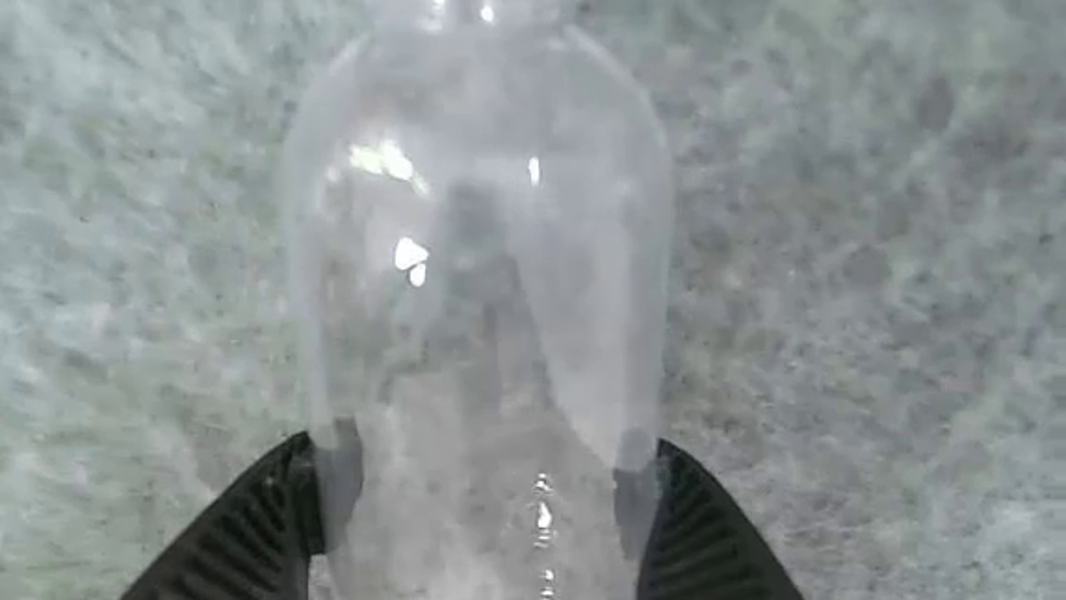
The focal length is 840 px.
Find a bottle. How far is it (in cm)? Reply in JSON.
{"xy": [478, 195], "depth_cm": 11.2}
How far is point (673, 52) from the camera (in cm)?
11.3
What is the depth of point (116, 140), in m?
0.121
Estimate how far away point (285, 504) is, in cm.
11.4
